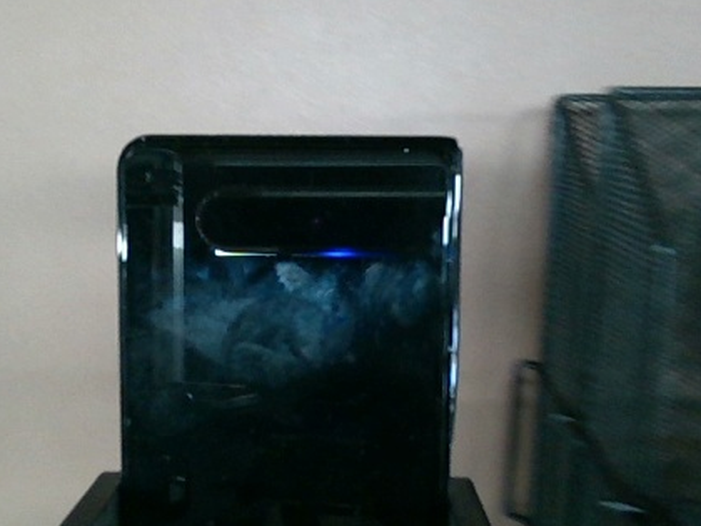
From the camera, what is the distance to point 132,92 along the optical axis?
309mm

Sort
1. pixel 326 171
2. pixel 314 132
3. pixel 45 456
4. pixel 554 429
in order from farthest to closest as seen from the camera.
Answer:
1. pixel 45 456
2. pixel 314 132
3. pixel 554 429
4. pixel 326 171

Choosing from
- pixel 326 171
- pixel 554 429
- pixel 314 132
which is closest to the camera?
pixel 326 171

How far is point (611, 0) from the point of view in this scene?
30.6 cm

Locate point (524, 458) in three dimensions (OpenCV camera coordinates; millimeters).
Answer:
(94, 106, 353)

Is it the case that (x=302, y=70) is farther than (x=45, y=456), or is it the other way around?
(x=45, y=456)

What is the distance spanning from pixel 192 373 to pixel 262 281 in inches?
0.98

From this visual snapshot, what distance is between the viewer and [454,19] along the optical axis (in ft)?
1.004

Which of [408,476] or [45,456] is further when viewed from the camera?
[45,456]

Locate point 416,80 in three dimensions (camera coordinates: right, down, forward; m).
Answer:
(0.031, -0.087, 0.312)

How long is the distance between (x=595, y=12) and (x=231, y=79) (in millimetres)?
175

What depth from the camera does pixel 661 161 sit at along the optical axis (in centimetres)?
31.7

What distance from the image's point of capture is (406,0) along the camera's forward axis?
0.998 ft

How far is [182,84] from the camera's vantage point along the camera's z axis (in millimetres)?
309

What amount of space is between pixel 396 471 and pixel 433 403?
0.66 inches

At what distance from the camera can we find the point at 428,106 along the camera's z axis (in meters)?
0.314

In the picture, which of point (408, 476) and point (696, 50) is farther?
point (696, 50)

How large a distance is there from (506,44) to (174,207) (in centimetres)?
22.7

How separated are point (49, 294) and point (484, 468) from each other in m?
0.250

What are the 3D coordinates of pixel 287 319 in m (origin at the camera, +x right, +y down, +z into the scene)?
(-0.013, 0.012, 0.135)

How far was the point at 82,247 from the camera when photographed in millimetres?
324

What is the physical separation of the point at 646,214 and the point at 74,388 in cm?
28.7

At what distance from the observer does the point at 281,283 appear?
0.134 m
